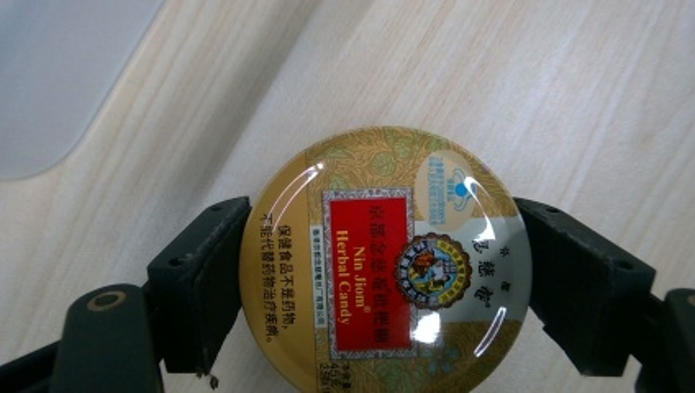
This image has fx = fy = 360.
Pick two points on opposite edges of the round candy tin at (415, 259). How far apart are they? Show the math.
Actual span ≈ 6.2 cm
Endpoints: (241, 259), (530, 259)
Span in the image = 530 − 241 = 289 px
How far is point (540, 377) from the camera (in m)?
0.113
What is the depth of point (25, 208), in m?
0.113
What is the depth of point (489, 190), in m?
0.076
